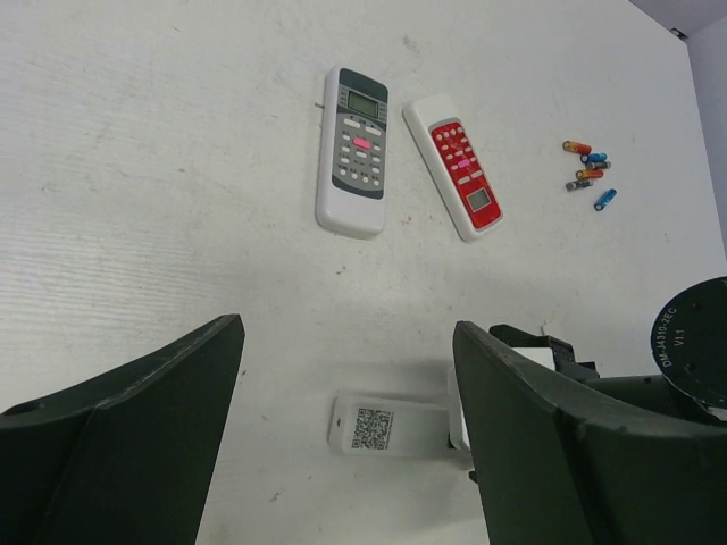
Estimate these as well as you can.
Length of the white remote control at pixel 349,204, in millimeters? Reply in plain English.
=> In the real world, the longest dimension of the white remote control at pixel 349,204 is about 131 millimeters.
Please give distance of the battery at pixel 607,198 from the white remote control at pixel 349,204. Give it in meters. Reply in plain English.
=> Measured point to point, the battery at pixel 607,198 and the white remote control at pixel 349,204 are 0.366 meters apart.
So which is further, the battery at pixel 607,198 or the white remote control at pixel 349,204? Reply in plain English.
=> Measured from the camera, the farther of the battery at pixel 607,198 and the white remote control at pixel 349,204 is the battery.
